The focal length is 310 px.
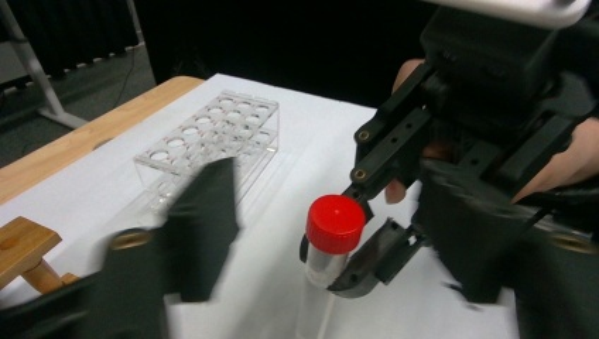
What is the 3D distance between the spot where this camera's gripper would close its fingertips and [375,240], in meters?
0.03

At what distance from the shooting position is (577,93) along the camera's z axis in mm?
127

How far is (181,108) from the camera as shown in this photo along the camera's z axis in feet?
1.62

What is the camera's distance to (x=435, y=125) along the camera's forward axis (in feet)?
0.52

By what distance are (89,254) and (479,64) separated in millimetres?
335

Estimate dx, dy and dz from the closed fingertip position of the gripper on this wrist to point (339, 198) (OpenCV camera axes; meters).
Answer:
(0.006, 0.004, 0.008)

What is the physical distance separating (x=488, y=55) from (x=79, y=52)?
248.2cm

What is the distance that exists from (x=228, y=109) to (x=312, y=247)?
10.78 inches

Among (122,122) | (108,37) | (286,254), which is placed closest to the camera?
(286,254)

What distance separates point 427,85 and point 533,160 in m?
0.06

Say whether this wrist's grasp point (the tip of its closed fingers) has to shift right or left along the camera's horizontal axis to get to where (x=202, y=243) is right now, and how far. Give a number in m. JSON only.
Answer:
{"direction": "left", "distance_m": 0.033}

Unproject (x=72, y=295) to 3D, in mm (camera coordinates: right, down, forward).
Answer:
(-45, 25, 61)

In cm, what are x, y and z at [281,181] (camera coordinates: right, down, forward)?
(-2.1, 1.4, 37.1)

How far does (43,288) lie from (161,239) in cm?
21.4

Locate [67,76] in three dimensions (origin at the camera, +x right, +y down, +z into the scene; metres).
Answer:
(-1.490, -0.598, 1.951)

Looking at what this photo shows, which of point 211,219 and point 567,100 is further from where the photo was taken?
point 567,100

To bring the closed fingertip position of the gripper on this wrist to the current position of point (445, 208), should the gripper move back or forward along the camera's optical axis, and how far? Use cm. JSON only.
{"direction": "back", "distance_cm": 3.3}

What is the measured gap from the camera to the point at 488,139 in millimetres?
136

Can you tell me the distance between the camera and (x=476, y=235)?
0.07m

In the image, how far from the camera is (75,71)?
2016 mm

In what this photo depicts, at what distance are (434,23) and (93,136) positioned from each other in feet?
1.61

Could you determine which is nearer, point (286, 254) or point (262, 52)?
point (286, 254)

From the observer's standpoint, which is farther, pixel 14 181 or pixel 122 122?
pixel 122 122

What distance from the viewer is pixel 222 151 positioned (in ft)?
1.00

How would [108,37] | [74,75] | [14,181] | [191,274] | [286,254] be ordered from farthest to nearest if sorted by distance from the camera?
[108,37] > [74,75] > [14,181] > [286,254] > [191,274]

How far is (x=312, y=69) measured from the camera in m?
1.08

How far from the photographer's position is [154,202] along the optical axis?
336 millimetres
